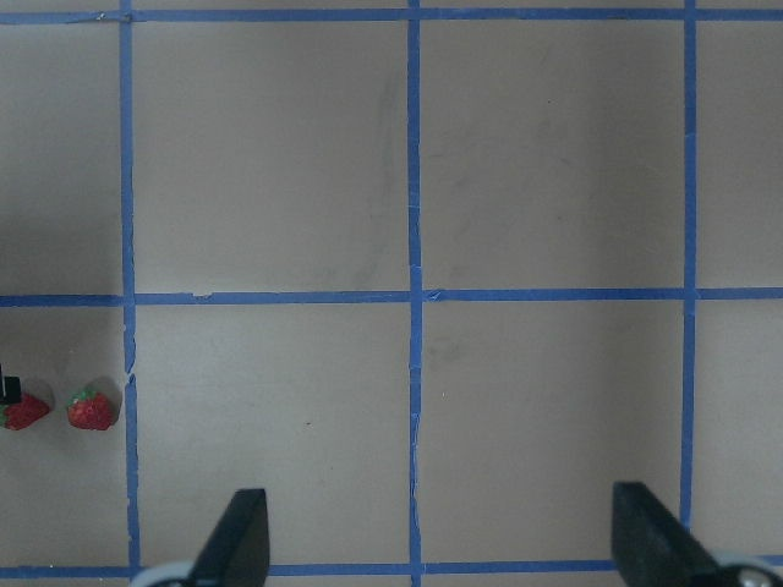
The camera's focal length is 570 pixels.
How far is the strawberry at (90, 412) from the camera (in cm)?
46.8
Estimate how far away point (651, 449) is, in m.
0.498
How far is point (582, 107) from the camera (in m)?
0.485
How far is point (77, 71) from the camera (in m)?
0.476
